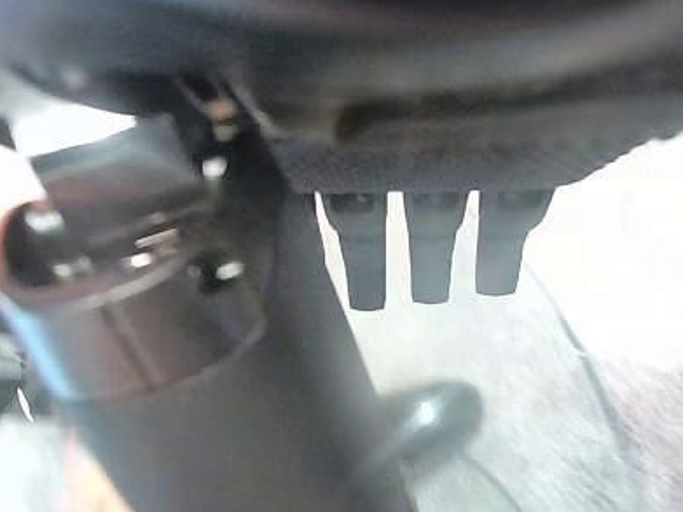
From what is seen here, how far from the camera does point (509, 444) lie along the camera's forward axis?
1.937 ft

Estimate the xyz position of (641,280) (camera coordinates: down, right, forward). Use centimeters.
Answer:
(2.6, 33.6, 57.2)

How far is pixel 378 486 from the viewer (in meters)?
0.083

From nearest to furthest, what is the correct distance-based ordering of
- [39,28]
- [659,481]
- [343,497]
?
[39,28]
[343,497]
[659,481]

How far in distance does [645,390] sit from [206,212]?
60.5 cm

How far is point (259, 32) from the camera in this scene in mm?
51

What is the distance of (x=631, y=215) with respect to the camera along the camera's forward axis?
0.603 metres

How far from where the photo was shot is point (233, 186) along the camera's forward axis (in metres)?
0.063

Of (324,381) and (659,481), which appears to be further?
(659,481)

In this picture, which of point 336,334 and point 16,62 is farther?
point 336,334

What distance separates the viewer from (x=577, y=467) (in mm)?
542

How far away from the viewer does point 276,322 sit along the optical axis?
0.065m

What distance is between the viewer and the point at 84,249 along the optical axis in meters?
0.062

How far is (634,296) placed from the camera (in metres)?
0.571

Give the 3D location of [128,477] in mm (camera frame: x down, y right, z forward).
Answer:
(29, -28, 69)

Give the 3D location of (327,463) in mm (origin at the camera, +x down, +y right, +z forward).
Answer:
(30, -2, 74)

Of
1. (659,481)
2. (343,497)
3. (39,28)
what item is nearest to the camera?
(39,28)

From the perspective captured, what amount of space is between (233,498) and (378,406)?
0.031 meters

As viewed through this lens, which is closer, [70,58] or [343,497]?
[70,58]

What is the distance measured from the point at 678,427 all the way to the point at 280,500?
0.582 meters

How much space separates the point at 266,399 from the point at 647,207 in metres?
0.643
